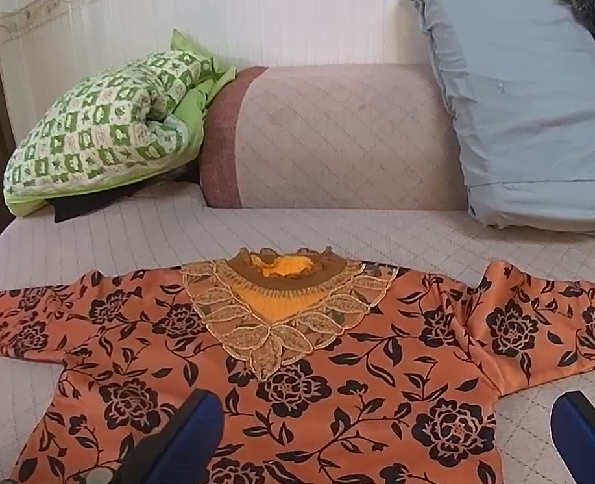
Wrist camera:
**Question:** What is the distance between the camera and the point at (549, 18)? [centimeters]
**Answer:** Roughly 60.6 cm from the viewpoint.

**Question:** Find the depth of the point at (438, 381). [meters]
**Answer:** That's 0.359 m.

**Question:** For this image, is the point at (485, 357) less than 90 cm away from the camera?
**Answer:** Yes.

